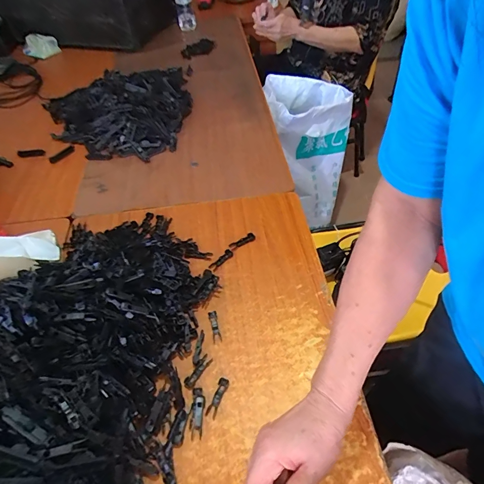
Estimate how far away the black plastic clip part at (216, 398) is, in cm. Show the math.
Opposite edges: (223, 377), (207, 415)
Actual size ~ 6.0 cm
Size in pixels = sqrt((223 - 207)**2 + (415 - 377)**2) = 41 px
Focal length ~ 360 px
Distance = focal length * actual size / size in pixels = 360 * 6.0 / 41 = 52.7 cm
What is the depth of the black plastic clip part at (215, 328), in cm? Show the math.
Opposite edges: (213, 310), (220, 341)
Actual size ~ 5.1 cm
Size in pixels = sqrt((220 - 213)**2 + (341 - 310)**2) = 32 px
Distance = focal length * actual size / size in pixels = 360 * 5.1 / 32 = 57.4 cm
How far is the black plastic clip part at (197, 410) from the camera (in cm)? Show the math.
Opposite edges: (198, 387), (191, 439)
Actual size ~ 7.4 cm
Size in pixels = sqrt((198 - 191)**2 + (439 - 387)**2) = 52 px
Distance = focal length * actual size / size in pixels = 360 * 7.4 / 52 = 51.2 cm
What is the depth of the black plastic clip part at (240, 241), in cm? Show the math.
Opposite edges: (230, 249), (254, 235)
Actual size ~ 5.6 cm
Size in pixels = sqrt((254 - 230)**2 + (249 - 235)**2) = 28 px
Distance = focal length * actual size / size in pixels = 360 * 5.6 / 28 = 72.0 cm
